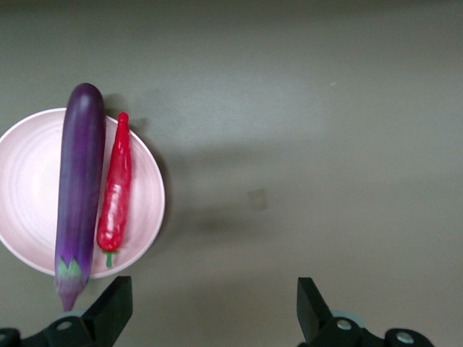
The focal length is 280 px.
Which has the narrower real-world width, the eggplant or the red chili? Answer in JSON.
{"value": "red chili"}
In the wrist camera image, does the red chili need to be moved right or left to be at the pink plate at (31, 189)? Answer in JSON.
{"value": "left"}
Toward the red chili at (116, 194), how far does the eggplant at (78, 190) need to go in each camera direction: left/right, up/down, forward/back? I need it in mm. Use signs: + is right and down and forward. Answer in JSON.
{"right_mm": 29, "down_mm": 6, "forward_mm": 26}
